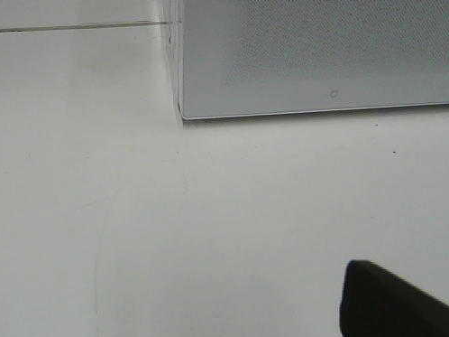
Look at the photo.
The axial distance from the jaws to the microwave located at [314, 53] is 401 mm.
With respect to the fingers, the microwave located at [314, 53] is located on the right.
